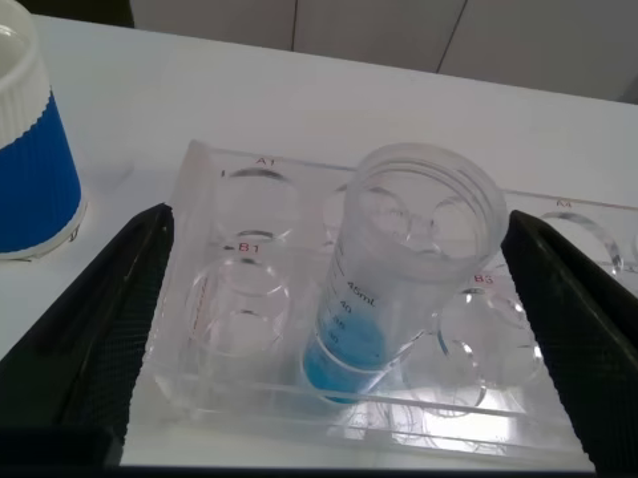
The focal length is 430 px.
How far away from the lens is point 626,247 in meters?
0.157

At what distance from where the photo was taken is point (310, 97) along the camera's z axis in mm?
282

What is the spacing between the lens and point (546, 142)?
0.942 ft

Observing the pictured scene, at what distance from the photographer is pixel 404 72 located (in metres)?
0.308

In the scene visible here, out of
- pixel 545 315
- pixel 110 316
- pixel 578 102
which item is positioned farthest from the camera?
pixel 578 102

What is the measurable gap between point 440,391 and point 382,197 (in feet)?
0.331

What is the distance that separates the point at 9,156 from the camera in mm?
147

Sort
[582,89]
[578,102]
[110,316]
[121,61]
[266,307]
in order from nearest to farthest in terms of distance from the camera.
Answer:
1. [110,316]
2. [266,307]
3. [121,61]
4. [578,102]
5. [582,89]

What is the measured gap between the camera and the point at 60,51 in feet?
0.913

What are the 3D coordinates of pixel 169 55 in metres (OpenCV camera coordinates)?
(-0.103, -0.126, 0.288)

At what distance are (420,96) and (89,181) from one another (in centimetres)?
21.5

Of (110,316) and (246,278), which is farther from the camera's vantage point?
(246,278)

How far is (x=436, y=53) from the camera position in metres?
1.094

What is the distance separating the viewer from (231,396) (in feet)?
0.571

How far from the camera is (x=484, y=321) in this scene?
5.63 inches

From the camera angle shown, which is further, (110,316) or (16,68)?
(16,68)

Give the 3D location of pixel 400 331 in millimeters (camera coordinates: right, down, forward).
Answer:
(19, 22, 104)

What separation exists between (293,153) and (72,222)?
0.124 metres

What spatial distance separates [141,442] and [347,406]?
0.268 feet

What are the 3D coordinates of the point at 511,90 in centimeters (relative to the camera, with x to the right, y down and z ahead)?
(13.6, -10.5, 31.1)

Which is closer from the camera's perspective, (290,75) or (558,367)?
(558,367)

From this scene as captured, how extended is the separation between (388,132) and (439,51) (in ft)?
3.093

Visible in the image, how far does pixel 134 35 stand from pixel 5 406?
301 millimetres
